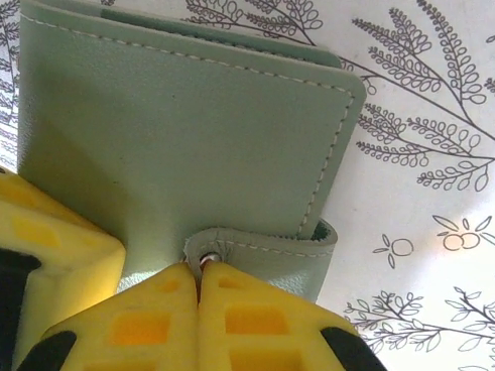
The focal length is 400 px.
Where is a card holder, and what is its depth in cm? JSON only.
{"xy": [179, 132], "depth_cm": 8.6}
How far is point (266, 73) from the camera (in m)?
0.080
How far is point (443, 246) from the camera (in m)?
0.105
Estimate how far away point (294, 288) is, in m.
0.097
